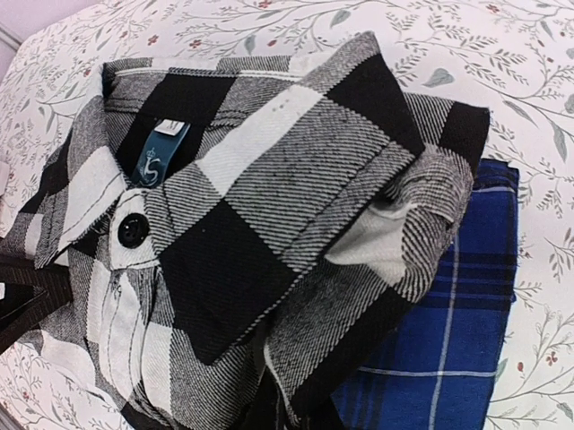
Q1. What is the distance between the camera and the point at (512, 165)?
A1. About 0.203 metres from the camera.

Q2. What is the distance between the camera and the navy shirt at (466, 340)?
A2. About 0.162 metres from the camera.

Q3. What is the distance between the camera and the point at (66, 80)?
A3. About 0.346 metres from the camera.

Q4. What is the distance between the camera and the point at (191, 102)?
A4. About 0.123 metres from the camera.

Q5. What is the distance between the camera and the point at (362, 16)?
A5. About 0.259 metres from the camera.

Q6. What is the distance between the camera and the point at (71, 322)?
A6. About 0.119 metres from the camera.

